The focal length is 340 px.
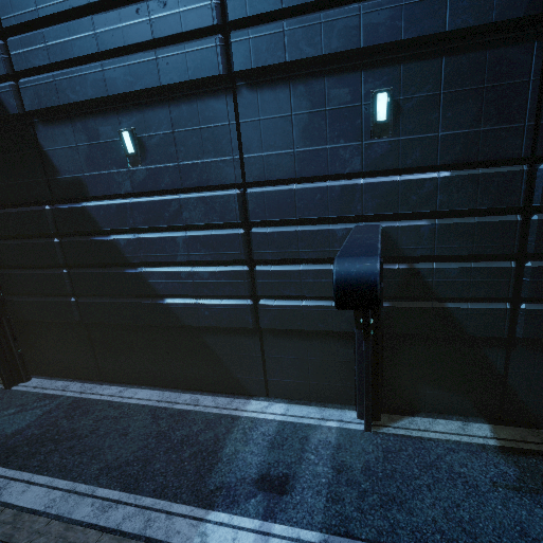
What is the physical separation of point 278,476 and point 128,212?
297 inches

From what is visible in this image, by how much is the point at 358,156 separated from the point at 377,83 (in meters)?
1.40

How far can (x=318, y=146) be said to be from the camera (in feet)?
25.1

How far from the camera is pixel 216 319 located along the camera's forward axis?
30.7 feet

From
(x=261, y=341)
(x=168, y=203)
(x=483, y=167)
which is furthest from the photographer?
(x=261, y=341)

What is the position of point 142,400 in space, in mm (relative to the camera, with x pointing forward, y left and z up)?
(10324, 3944, -3989)

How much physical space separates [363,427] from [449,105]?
24.3 ft

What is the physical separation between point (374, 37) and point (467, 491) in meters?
8.90

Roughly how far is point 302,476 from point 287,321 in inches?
140

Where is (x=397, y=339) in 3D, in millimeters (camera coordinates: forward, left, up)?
(8168, -3123, -1692)

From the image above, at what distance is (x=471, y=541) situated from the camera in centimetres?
528

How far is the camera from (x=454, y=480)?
645cm

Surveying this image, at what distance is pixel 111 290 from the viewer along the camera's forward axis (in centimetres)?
1021

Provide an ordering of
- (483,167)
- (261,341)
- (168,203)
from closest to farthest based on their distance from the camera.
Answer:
(483,167) → (168,203) → (261,341)

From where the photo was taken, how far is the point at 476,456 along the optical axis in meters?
6.94

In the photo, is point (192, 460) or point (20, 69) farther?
point (20, 69)

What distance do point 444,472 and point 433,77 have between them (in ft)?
26.0

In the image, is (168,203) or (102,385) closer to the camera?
(168,203)

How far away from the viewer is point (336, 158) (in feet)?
24.9

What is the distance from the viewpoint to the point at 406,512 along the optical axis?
5.89 m

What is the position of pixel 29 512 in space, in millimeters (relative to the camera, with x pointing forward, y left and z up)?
(6818, 4937, -4943)

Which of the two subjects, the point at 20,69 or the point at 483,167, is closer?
the point at 483,167

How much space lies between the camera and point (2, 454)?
8589 millimetres
